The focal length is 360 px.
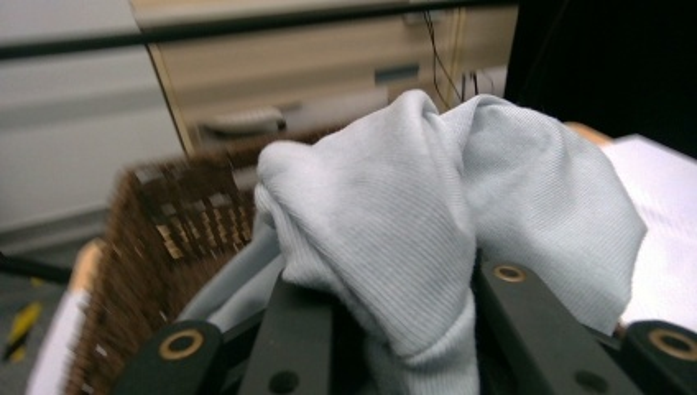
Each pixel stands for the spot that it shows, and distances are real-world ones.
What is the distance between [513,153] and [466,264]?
43 mm

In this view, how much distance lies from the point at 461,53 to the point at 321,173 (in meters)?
1.685

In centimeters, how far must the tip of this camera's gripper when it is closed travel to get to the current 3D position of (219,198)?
26.4

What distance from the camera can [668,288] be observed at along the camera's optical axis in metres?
0.329

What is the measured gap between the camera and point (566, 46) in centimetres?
119.7

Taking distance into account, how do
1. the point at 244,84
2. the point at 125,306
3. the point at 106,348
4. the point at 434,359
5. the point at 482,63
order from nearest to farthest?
the point at 434,359, the point at 106,348, the point at 125,306, the point at 244,84, the point at 482,63

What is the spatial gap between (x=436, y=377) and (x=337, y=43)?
1437 mm

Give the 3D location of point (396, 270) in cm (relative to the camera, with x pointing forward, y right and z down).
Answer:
(6.3, 0.8, 1.3)

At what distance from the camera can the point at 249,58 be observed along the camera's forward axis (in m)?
1.282

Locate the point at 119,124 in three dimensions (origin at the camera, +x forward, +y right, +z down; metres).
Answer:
(1.210, -0.784, -0.251)

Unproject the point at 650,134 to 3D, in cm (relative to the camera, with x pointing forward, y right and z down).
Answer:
(103.1, 87.8, -18.5)

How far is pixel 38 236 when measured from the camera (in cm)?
132.0

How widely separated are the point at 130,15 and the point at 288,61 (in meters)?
0.511

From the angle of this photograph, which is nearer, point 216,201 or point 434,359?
point 434,359

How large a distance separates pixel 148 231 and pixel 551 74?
1402 millimetres

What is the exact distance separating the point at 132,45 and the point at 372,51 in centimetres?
86.3

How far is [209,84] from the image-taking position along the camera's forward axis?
1.284m

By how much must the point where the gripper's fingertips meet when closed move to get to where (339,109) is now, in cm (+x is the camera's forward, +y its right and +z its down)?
(144.9, -5.1, -39.4)

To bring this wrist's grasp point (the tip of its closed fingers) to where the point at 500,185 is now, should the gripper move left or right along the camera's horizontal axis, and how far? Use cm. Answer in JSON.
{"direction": "right", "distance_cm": 3.0}

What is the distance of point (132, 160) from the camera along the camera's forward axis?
129.1 centimetres

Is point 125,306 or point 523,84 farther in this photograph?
point 523,84

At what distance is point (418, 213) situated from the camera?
0.214ft

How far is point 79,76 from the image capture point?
109.9 centimetres

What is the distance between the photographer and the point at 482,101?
0.099m

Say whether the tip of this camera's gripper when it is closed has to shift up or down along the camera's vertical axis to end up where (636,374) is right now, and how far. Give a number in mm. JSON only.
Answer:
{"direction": "down", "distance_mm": 21}

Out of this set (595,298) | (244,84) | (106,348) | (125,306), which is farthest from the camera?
(244,84)

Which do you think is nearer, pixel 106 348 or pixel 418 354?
pixel 418 354
